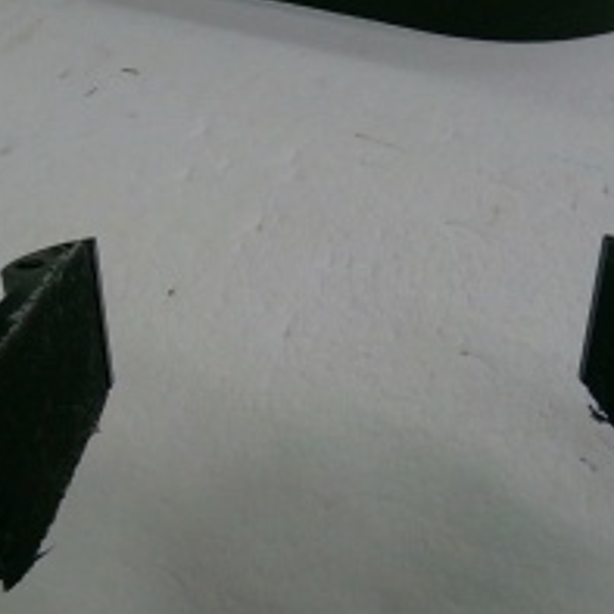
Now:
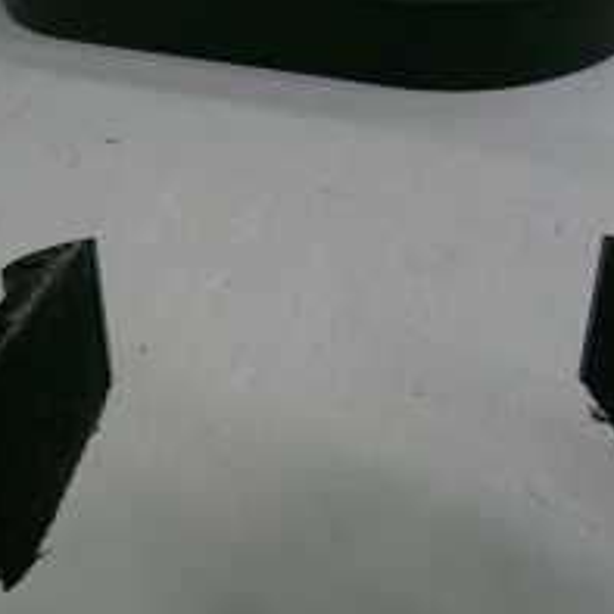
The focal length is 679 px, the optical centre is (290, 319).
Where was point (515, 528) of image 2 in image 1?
[569, 496]
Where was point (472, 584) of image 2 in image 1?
[525, 552]
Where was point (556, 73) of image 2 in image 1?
[603, 28]
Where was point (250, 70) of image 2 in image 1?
[279, 4]
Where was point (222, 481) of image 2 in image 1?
[260, 435]
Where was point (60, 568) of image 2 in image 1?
[89, 519]
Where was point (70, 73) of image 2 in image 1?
out of view
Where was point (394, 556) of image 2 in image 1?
[443, 520]
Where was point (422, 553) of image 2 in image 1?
[472, 518]
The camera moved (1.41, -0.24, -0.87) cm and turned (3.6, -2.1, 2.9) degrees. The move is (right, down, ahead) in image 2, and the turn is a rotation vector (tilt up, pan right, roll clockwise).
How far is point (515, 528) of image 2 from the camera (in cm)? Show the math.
Match in image 1: (569, 496)
Lens distortion: small
Corrected for the turn = (569, 496) rotated by (-3.6, 2.1, -2.9) degrees = (614, 530)
Shift in x = 614 − 515 = 99 px
Pixels from centre = 614 − 290 = 324 px
Depth = (focal length × move right − pixels from centre × move ahead) / shift = (679 × 1.41 − 324 × (-0.87)) / 99 = (957.39 − (-281.88)) / 99 = 1239.27 / 99 = 12.5 cm
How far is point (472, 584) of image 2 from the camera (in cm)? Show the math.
Match in image 1: (525, 552)
Lens distortion: small
Corrected for the turn = (525, 552) rotated by (-3.6, 2.1, -2.9) degrees = (572, 591)
Shift in x = 572 − 472 = 100 px
Pixels from centre = 572 − 290 = 282 px
Depth = (focal length × move right − pixels from centre × move ahead) / shift = (679 × 1.41 − 282 × (-0.87)) / 100 = (957.39 − (-245.34)) / 100 = 1202.73 / 100 = 12.0 cm
